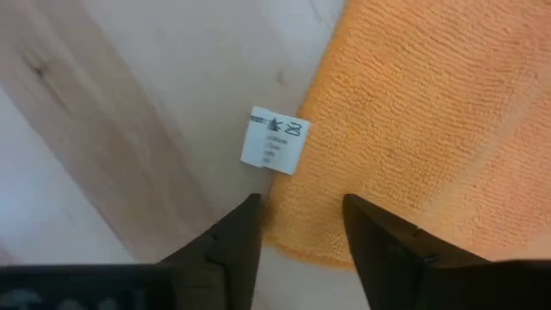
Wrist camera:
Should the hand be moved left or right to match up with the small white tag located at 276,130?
Left, no doubt.
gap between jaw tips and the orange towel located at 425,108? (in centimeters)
5.7 centimeters, roughly.
